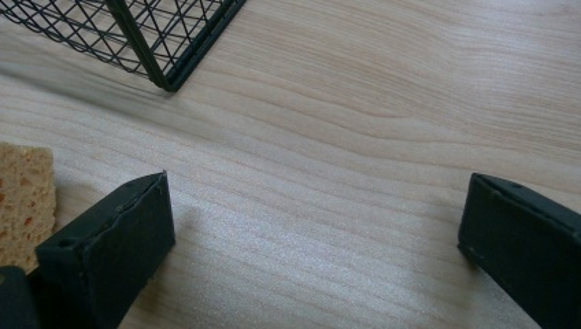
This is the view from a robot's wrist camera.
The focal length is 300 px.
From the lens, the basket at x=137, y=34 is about 0.094 m away.
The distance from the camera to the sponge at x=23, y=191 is 0.086 m.
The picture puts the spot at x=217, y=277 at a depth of 0.091 m.
